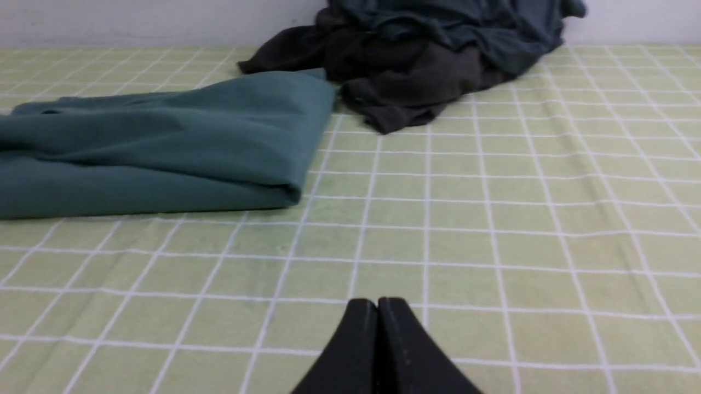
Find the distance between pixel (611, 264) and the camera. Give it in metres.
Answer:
The estimated depth of pixel (611, 264) from the camera is 0.335 metres.
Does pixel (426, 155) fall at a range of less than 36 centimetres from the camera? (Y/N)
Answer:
N
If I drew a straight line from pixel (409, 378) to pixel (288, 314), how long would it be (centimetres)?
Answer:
Pixel (288, 314) lies at a distance from pixel (409, 378) of about 24.0 centimetres.
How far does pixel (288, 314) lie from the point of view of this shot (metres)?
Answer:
Pixel (288, 314) is at a depth of 0.311 metres.
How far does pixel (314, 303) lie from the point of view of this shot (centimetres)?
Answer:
Looking through the camera, pixel (314, 303) is about 31.8 centimetres away.
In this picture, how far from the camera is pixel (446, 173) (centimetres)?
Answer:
The range from the camera to pixel (446, 173) is 43.7 centimetres.
